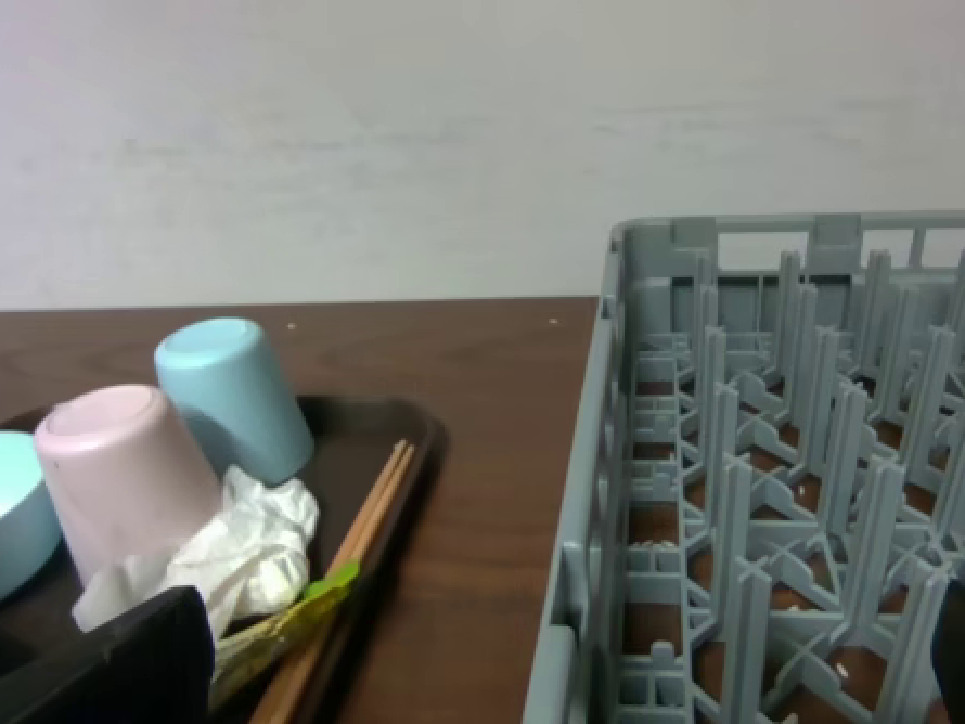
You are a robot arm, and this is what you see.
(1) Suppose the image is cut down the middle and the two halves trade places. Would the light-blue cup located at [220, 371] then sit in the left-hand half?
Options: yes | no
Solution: no
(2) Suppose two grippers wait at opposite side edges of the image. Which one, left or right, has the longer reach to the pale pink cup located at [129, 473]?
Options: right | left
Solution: right
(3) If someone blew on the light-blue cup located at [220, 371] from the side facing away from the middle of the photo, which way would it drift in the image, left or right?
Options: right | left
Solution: right
